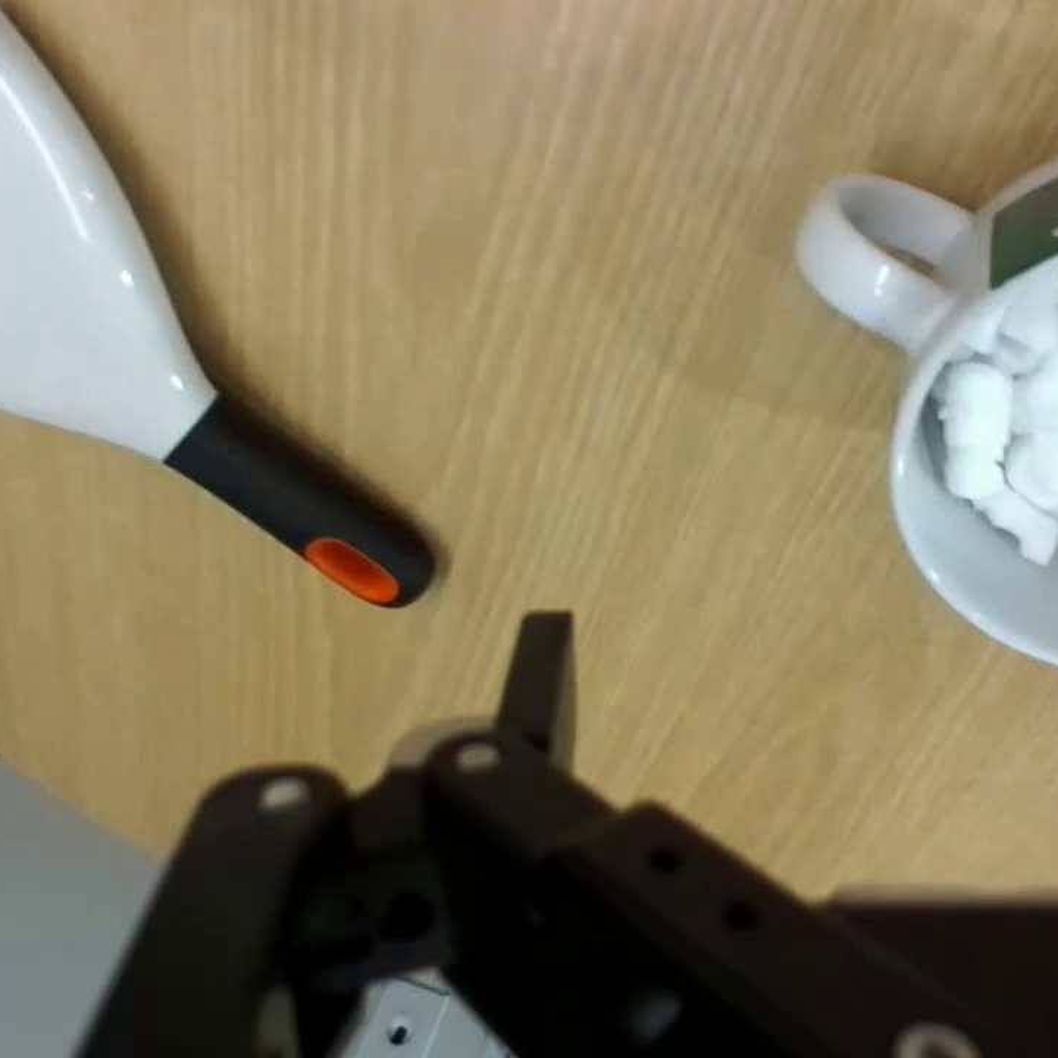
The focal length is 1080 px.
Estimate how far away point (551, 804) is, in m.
0.106
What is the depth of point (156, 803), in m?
0.579
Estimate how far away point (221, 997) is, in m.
0.082
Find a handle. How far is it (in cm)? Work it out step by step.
Location: (235, 457)
Edges: (193, 427), (426, 589)
Span in pixels = √((426 - 193)² + (589 - 427)²) = 284 px
Actual span ≈ 9.9 cm
Distance from the camera = focal length · actual span / span in pixels = 1080 · 9.9 / 284 = 37.6 cm
